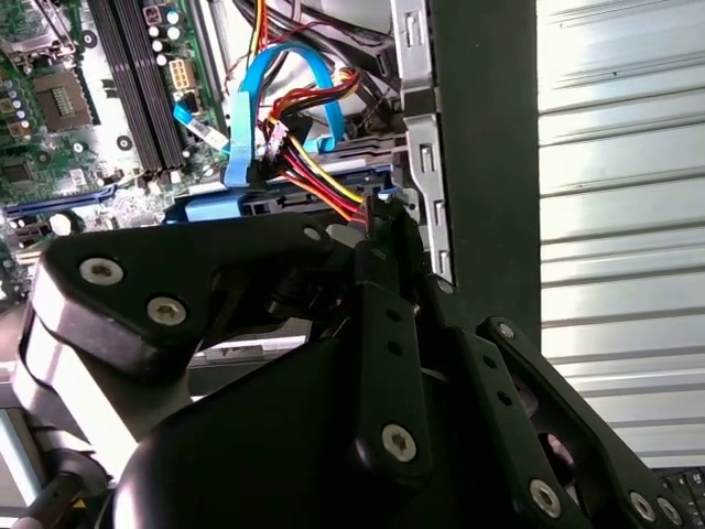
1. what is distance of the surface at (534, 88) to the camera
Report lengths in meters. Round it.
Depth: 0.16 meters.
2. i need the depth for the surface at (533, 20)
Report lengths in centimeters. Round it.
Maybe 15 centimeters.
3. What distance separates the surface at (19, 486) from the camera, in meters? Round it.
The depth is 0.50 meters.
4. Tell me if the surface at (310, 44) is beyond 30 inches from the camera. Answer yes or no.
no
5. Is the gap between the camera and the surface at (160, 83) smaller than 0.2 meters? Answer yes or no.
no
